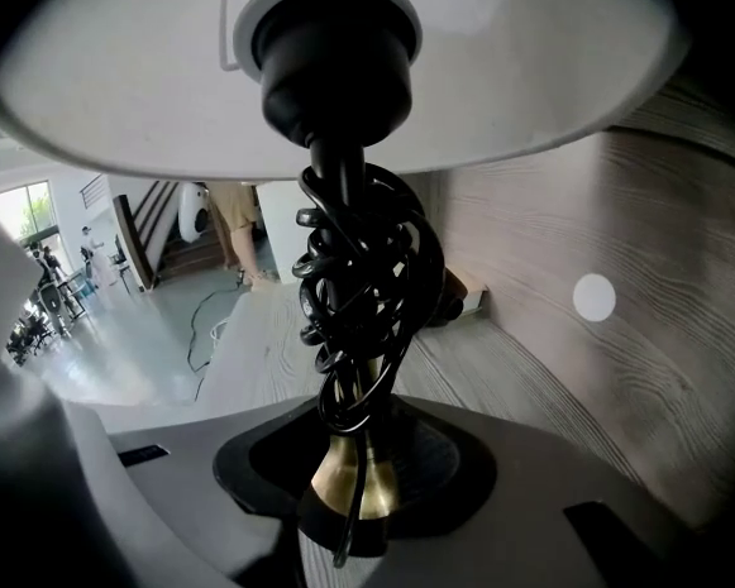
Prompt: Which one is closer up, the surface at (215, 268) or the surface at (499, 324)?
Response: The surface at (499, 324)

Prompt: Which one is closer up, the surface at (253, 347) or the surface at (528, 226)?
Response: The surface at (528, 226)

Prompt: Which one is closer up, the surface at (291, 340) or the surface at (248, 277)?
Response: The surface at (291, 340)

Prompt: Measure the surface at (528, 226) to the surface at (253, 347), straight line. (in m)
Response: 0.432 m

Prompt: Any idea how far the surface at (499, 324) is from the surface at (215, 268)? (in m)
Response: 2.685 m

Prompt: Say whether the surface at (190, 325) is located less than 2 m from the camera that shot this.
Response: Yep

